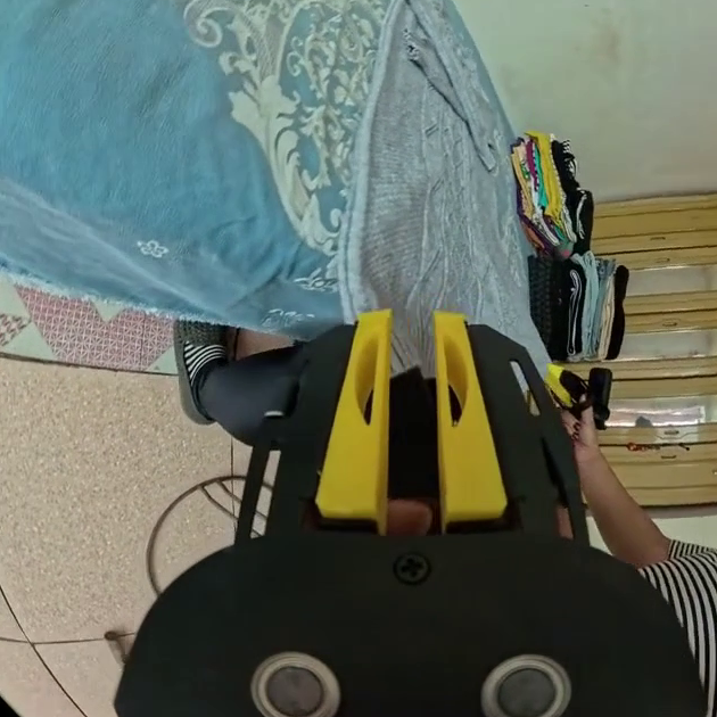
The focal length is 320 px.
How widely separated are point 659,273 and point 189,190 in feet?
6.17

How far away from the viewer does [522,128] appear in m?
0.93

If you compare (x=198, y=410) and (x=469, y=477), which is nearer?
(x=469, y=477)

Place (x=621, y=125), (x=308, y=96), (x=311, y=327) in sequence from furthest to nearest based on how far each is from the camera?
(x=621, y=125) > (x=311, y=327) > (x=308, y=96)

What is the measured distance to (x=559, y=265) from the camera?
909mm

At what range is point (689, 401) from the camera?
0.99 meters

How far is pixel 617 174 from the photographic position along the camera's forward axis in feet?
3.41

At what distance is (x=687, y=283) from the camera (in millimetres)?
987

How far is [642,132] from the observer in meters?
0.73

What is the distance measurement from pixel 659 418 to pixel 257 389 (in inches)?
68.77

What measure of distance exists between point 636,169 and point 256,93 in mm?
1739

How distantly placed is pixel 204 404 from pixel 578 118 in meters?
1.50

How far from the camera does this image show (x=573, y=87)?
65.9cm

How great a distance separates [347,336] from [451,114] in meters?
0.53

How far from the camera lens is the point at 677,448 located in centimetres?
101.4

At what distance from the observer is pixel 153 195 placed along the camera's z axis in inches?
5.27

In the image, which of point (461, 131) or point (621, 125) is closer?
point (461, 131)

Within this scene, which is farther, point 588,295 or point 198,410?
point 588,295

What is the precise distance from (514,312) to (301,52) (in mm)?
694

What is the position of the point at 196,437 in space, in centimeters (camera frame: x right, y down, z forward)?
(-33.5, 16.5, 61.2)

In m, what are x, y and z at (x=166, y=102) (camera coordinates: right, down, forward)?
(-0.108, -0.127, 0.118)

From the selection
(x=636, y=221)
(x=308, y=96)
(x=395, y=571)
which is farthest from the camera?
(x=636, y=221)

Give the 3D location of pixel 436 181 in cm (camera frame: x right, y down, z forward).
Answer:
(8.8, -21.1, 33.5)
